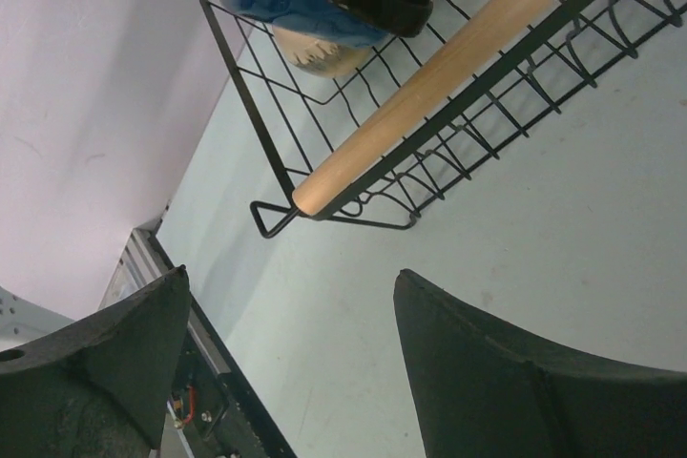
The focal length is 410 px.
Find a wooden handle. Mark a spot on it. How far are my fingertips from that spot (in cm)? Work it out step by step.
Where the fingertips would meet: at (291, 276), depth ≈ 14.9 cm
Wooden handle: at (504, 18), depth ≈ 16.7 cm
Forward = object depth − fingertip depth = 16.7 − 14.9 = 1.8 cm
Right of the fingertips ≈ 8.7 cm
Down from the fingertips ≈ -10.3 cm
Straight-line distance = √(forward² + right² + down²) = √(1.8² + 8.7² + (-10.3)²) = 13.6 cm
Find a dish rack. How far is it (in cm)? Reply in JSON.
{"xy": [591, 32], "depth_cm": 30.5}
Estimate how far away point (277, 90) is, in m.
0.563
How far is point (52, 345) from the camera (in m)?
0.080
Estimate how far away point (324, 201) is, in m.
0.228
